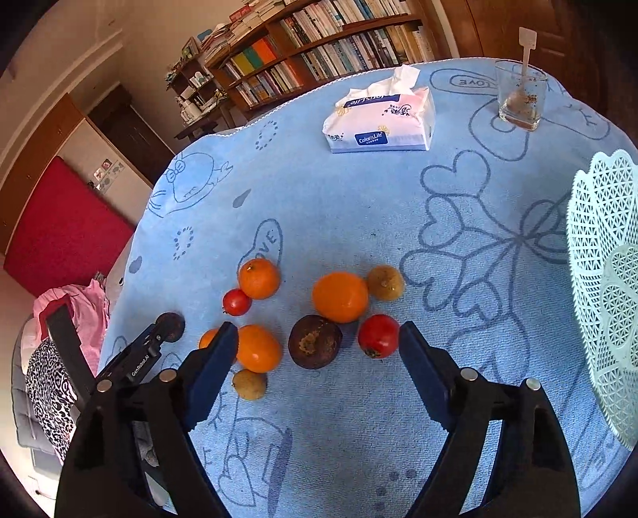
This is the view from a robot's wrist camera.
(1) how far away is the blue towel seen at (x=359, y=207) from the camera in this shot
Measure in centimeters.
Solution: 23.2 cm
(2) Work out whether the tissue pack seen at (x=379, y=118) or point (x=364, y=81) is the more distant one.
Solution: point (x=364, y=81)
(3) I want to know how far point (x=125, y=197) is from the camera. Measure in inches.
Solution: 101.7 in
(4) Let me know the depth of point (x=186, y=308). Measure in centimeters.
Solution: 28.3 cm
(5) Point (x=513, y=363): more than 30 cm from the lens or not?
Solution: no
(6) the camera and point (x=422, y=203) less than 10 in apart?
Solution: yes
